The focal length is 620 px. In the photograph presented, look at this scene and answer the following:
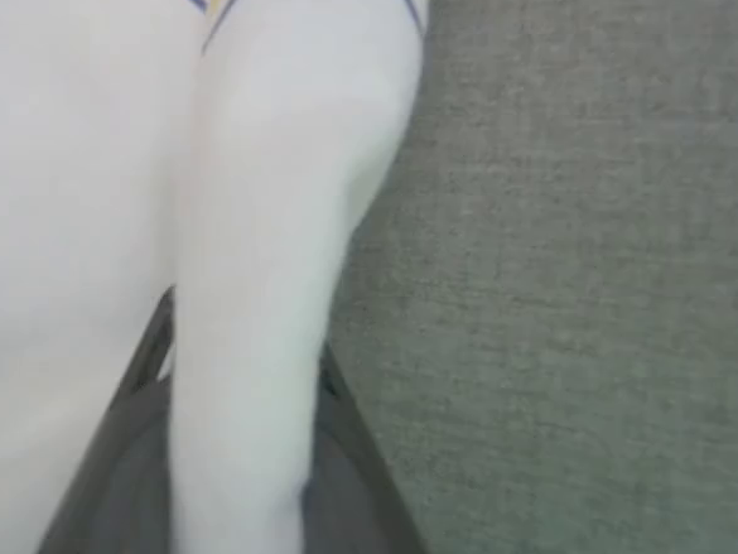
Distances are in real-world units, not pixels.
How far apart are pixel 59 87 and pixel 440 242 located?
8.0cm

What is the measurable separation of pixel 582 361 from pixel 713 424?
17mm

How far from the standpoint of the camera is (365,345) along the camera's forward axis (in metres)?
0.106

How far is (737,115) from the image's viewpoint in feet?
0.317

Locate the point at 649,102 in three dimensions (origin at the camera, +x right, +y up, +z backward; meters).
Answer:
(0.039, 0.025, -0.100)

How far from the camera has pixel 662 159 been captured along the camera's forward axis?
0.323 feet

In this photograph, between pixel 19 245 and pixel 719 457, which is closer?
pixel 719 457

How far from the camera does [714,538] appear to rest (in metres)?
0.092

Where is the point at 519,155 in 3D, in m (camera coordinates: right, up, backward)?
(0.022, 0.019, -0.103)

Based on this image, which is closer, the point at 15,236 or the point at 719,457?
the point at 719,457

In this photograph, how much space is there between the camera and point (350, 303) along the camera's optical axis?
0.108 m

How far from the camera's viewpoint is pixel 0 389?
11.5 cm

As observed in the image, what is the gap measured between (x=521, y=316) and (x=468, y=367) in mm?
11

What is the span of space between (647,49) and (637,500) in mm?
63

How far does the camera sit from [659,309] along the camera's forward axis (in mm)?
96

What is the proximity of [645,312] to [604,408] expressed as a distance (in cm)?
1.4

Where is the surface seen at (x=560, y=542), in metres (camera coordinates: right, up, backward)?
(0.026, -0.037, -0.096)

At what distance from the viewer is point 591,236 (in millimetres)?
99

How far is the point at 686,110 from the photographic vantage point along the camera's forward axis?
0.323ft
